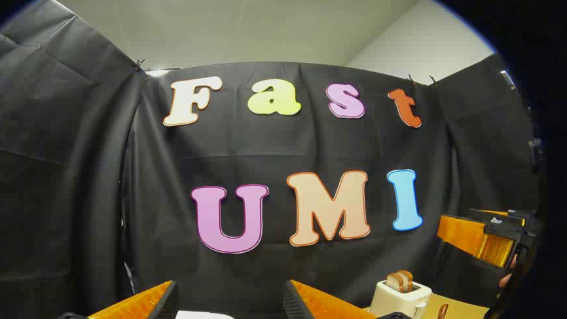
**Question:** What is the true 3D distance from the point at 183,206 to the point at 134,270? Reply in plain English.
**Answer:** Somewhere around 38.2 centimetres.

**Question:** What is the true 3D distance from the point at 109,211 to the point at 73,187? Reply in plain English.
**Answer:** Somewhere around 19.1 centimetres.

**Question:** What is the true 3D distance from the point at 346,225 to the point at 105,88? Reply in plain English.
**Answer:** Somewhere around 115.7 centimetres.

**Question:** Please tell me the depth of the point at 363,84 as seen from the camera. Reply in plain English.
**Answer:** Depth: 98.9 centimetres.

**Question:** What depth would a depth sensor at the camera report for the point at 109,211? Reply in plain English.
**Answer:** 53.6 centimetres or so.

**Question:** From the camera, how far is the point at 105,88? Reply in plain English.
**Answer:** That's 59.3 centimetres.

**Question:** How much extra depth does the point at 346,225 have over the point at 73,187? Reply in plain English.
**Answer:** Roughly 33.2 centimetres farther from the camera.

**Question:** How far from the camera would you say the point at 183,206 is? Reply in plain English.
**Answer:** About 70.1 centimetres from the camera.

